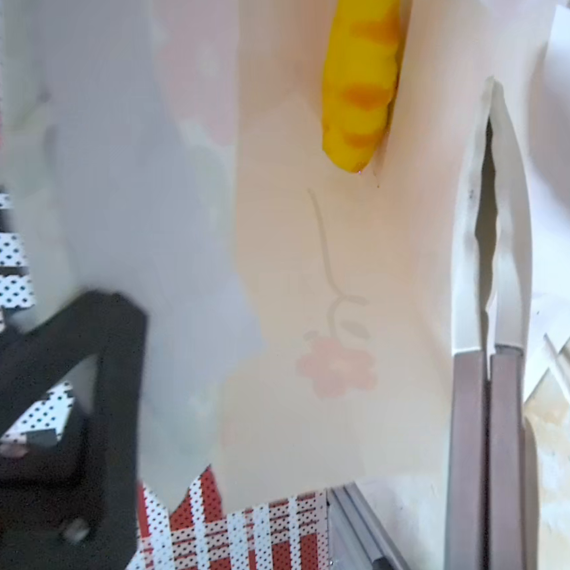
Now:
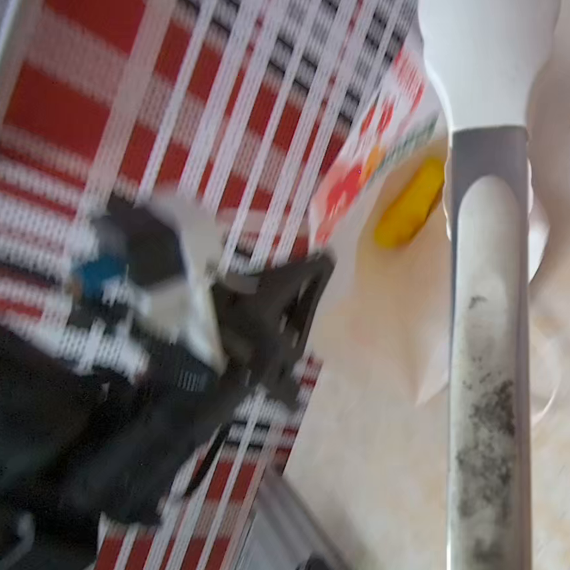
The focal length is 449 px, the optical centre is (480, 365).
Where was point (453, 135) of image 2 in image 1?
moved
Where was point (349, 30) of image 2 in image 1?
out of view
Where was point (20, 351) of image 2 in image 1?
moved
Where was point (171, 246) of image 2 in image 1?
moved
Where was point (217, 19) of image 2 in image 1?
out of view
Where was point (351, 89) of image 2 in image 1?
out of view
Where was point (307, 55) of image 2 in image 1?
out of view
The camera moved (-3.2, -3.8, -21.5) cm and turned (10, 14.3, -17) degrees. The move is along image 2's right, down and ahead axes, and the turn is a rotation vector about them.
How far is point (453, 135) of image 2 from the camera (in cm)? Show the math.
Same point in image 1: it moved, so can't triangulate
Depth ≈ 8.6 cm
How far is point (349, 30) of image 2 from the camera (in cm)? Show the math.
Same point in image 1: out of view, so can't triangulate
Depth ≈ 63.6 cm
